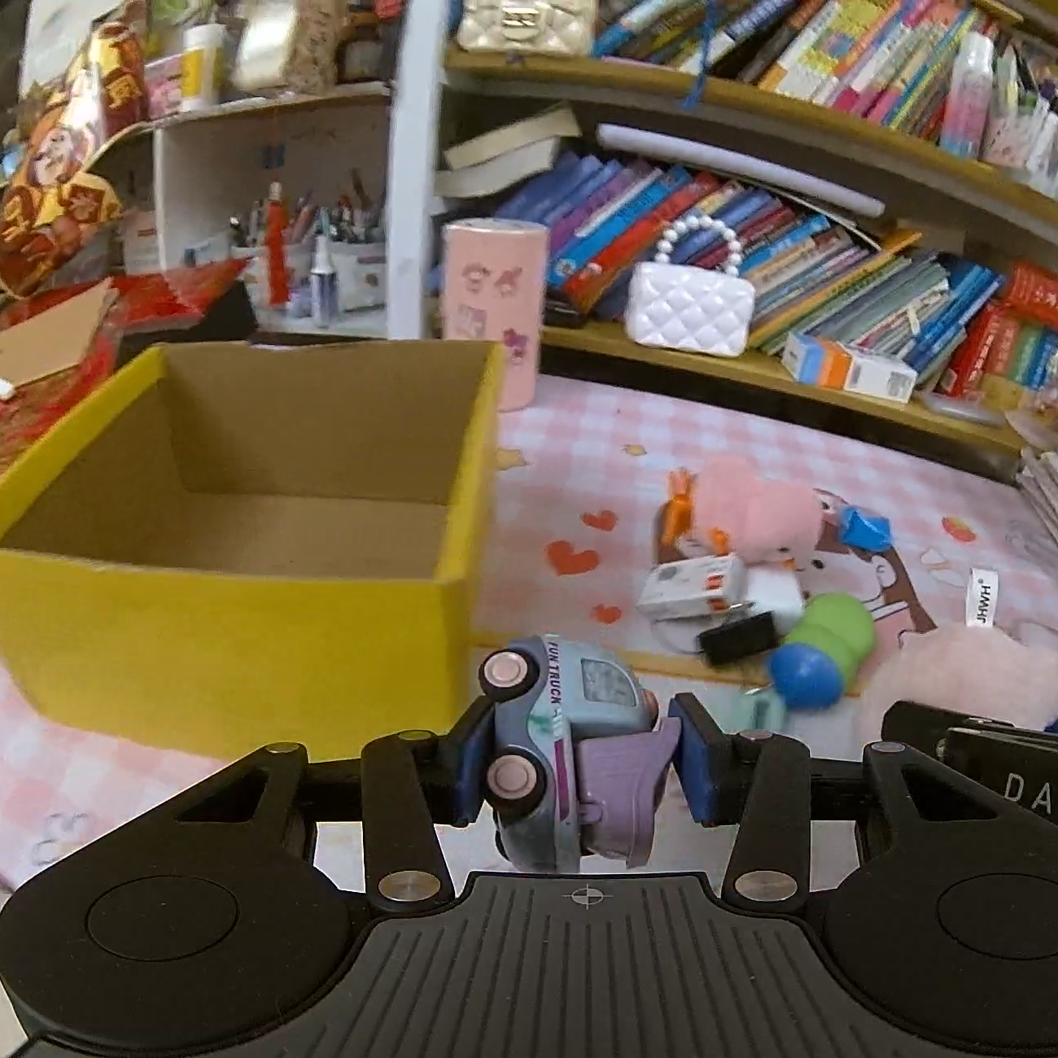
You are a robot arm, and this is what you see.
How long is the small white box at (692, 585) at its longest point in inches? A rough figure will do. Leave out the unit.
2
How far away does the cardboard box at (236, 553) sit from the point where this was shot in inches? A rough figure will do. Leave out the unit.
13
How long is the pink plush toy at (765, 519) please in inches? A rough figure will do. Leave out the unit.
3
